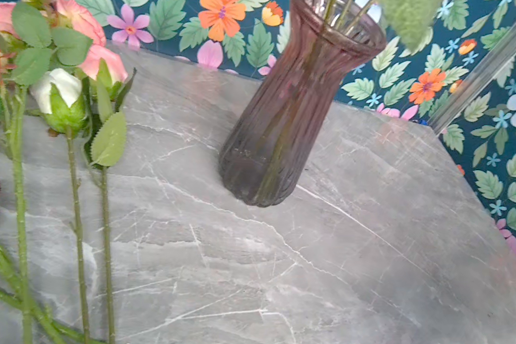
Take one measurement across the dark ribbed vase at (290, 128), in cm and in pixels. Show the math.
Actual size ≈ 20.4 cm
Edge pixels: (258, 205), (332, 28)
Size in pixels = √((332 − 258)² + (205 − 28)²) = 192 px
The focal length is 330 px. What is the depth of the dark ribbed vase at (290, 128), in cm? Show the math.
Distance from the camera = focal length × actual size / size in pixels = 330 × 20.4 / 192 = 35.1 cm
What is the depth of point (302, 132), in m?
0.352
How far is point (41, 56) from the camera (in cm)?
30.5
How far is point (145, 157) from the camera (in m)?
0.384
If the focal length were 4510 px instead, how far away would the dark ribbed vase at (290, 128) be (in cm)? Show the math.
Distance from the camera = focal length × actual size / size in pixels = 4510 × 20.4 / 192 = 479.2 cm
